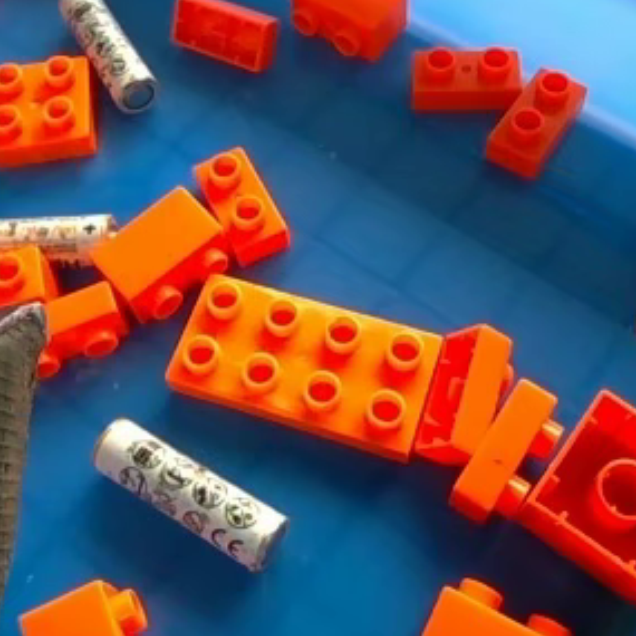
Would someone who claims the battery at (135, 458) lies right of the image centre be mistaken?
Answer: yes
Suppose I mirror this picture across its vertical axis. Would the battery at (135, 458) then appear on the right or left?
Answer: right
